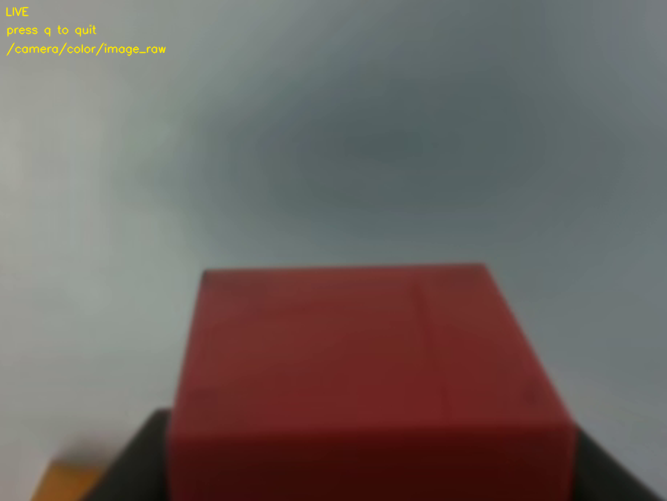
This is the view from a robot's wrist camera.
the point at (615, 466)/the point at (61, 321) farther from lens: The point at (61, 321)
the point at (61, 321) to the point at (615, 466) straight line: 6 in
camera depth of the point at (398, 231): 9 in
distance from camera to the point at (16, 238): 9 in
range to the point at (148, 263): 9 in
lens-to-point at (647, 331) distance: 10 in
